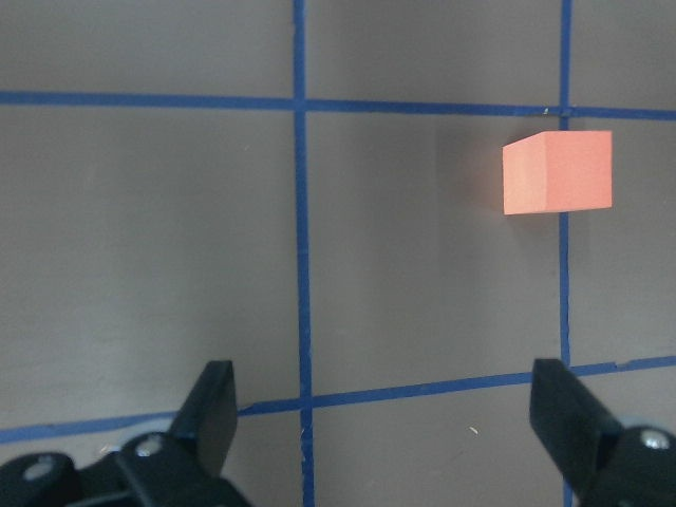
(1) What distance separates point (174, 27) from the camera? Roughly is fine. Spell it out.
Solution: thirty-eight centimetres
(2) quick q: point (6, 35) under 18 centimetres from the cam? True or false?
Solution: false
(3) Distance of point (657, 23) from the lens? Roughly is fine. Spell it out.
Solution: forty-seven centimetres
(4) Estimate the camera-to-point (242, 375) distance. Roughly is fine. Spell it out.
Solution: forty centimetres
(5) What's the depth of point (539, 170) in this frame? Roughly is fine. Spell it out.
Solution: thirty-nine centimetres
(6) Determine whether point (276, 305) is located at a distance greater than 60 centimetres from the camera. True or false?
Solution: false
